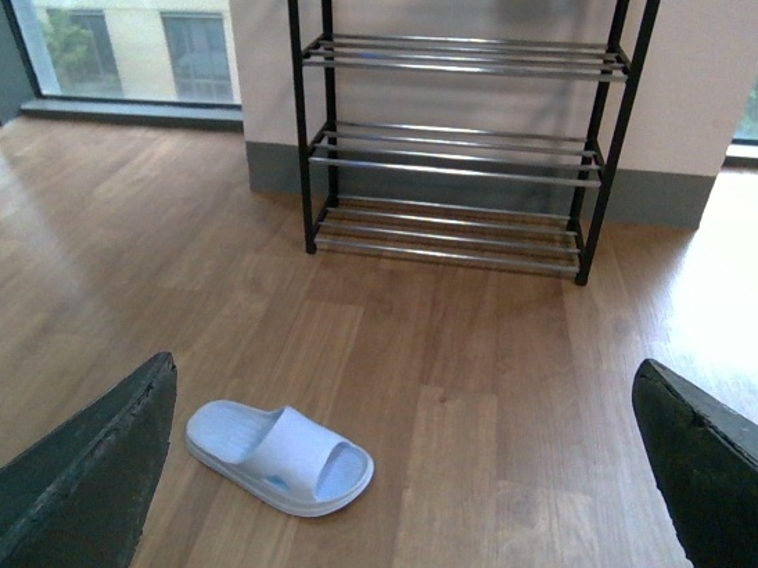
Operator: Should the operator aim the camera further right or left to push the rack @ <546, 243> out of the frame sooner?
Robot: left
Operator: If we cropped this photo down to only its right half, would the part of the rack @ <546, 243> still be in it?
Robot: yes
